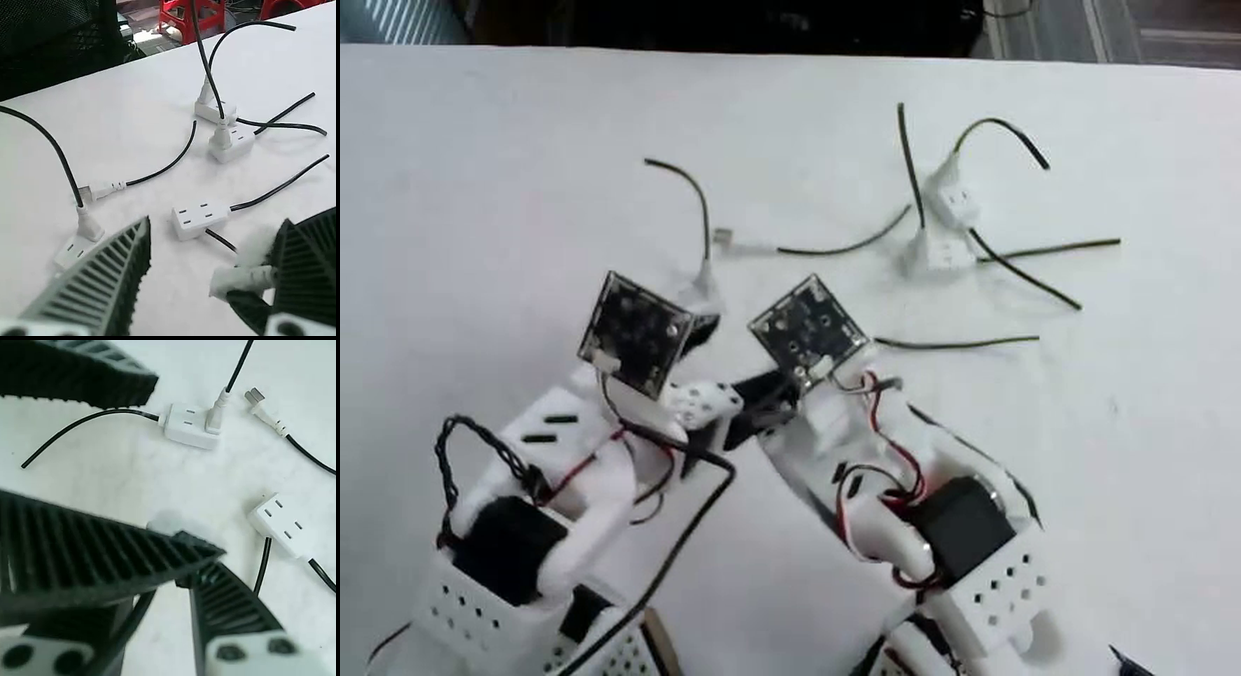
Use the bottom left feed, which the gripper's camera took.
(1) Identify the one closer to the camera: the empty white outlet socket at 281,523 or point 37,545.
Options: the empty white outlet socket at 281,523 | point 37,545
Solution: point 37,545
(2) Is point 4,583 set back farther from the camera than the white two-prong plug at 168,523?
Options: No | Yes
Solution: No
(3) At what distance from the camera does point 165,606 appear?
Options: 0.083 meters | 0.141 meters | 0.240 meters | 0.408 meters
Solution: 0.240 meters
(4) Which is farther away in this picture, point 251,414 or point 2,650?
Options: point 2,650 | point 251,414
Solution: point 251,414
